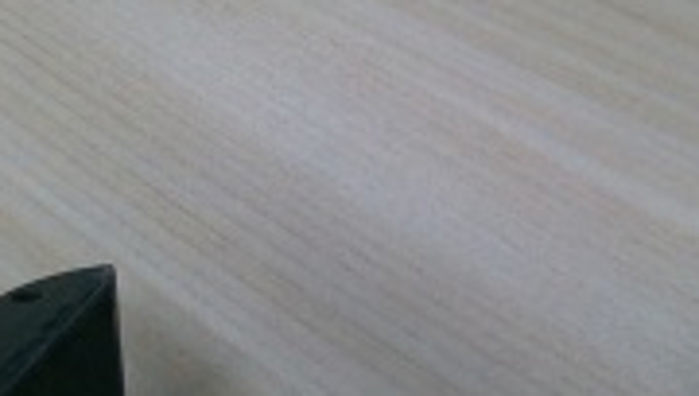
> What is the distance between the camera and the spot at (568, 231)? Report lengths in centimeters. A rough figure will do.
Depth: 11 cm.
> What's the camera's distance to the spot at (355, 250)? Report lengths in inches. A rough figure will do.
About 4 in from the camera.
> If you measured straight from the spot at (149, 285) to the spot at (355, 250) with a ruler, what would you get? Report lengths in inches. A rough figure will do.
The distance is about 1 in.
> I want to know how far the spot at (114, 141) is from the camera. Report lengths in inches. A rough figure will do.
5 in or so.
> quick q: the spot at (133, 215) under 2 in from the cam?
no
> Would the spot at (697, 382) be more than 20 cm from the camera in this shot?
no
